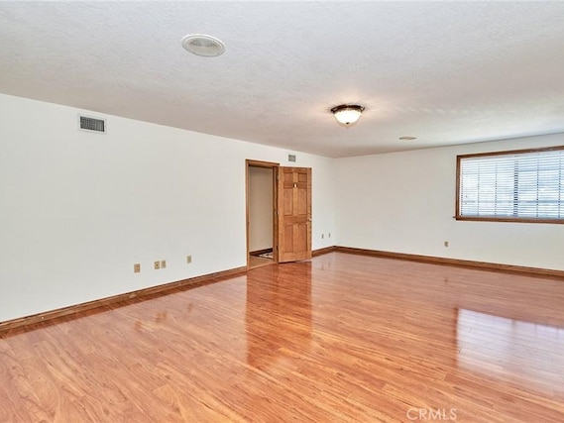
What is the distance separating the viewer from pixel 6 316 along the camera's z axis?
128 inches

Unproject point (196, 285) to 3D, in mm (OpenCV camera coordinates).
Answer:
(-1290, 1130, 4755)

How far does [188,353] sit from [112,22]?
250 centimetres

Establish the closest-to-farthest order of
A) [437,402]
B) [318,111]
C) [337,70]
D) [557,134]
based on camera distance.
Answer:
1. [437,402]
2. [337,70]
3. [318,111]
4. [557,134]

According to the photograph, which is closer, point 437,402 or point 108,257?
point 437,402

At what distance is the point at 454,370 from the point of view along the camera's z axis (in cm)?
233

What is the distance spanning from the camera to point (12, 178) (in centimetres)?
329

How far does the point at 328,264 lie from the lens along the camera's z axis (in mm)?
6217

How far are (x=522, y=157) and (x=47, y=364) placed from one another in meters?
7.04

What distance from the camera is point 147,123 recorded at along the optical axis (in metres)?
4.36

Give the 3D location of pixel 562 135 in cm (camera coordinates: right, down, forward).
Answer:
(454, -124, 486)

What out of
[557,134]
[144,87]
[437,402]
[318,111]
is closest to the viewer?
[437,402]

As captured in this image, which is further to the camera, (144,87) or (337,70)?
(144,87)

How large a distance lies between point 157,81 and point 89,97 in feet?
3.30

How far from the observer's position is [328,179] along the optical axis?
25.3 feet

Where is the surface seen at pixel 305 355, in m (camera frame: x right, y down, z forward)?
(0.20, 1.22, 2.61)

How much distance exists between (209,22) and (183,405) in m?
2.40

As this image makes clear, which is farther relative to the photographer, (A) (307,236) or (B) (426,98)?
(A) (307,236)

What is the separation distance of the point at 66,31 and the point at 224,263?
3.99 metres

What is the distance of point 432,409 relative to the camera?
6.26 ft

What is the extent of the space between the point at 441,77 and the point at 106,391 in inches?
141

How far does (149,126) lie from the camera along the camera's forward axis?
4.39 metres

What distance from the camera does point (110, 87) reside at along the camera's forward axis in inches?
118
